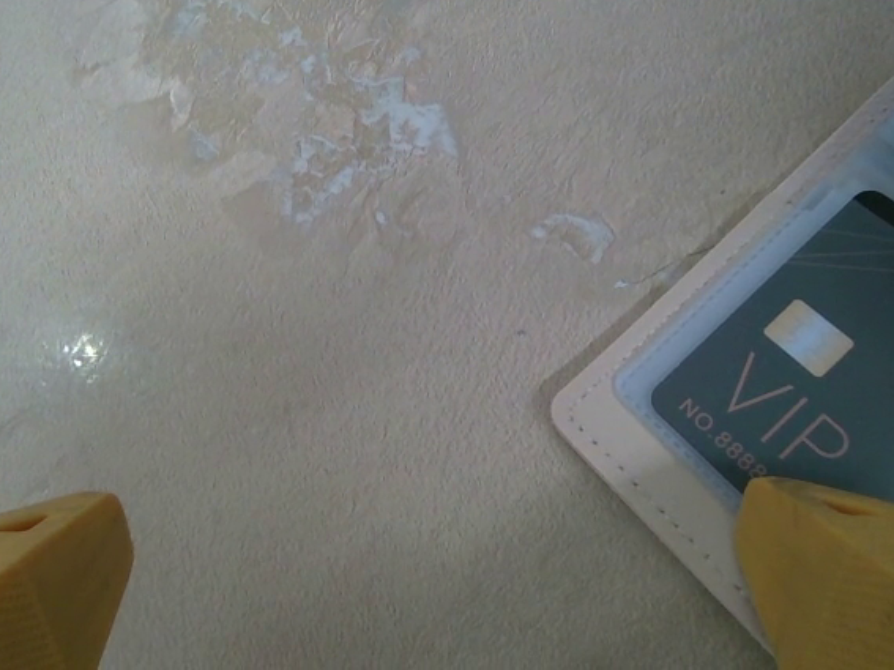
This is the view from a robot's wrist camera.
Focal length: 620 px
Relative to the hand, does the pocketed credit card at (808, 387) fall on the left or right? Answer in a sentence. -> In this image, the pocketed credit card at (808, 387) sits on the gripper's right.
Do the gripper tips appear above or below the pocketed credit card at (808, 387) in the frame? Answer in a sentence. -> In the frame, the gripper tips are below the pocketed credit card at (808, 387).
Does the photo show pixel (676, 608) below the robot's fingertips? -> Yes.
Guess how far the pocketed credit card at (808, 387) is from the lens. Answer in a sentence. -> The estimated depth of the pocketed credit card at (808, 387) from the camera is 9.9 cm.
